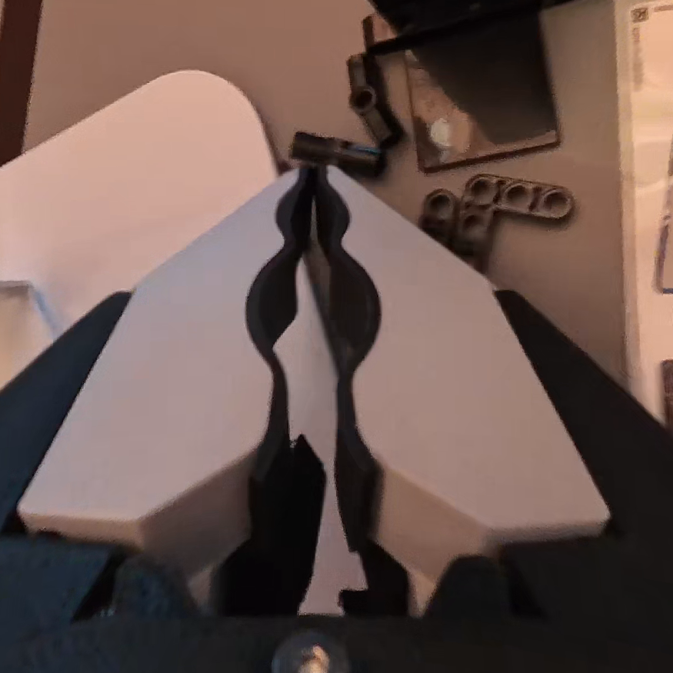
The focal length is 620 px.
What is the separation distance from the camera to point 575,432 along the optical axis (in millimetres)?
77

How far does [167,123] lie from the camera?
0.173 metres

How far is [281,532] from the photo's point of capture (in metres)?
0.168

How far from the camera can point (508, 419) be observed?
0.078 metres

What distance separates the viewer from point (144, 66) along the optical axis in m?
0.179

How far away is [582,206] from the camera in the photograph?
0.445ft

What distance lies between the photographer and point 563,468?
0.240 feet

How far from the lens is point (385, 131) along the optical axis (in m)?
0.145

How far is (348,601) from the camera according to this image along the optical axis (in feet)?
0.533
